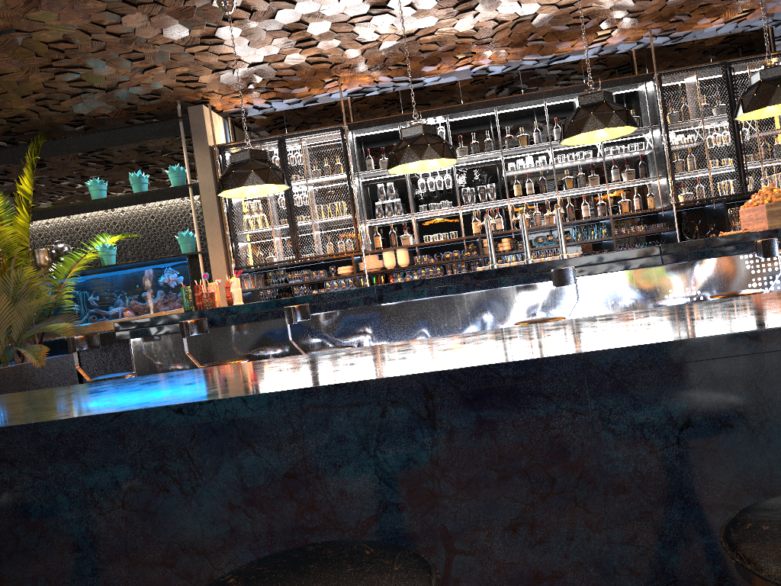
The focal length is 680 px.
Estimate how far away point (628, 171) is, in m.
7.769
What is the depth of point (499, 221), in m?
7.965
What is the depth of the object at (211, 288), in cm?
550.8
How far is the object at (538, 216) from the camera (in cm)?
795.7
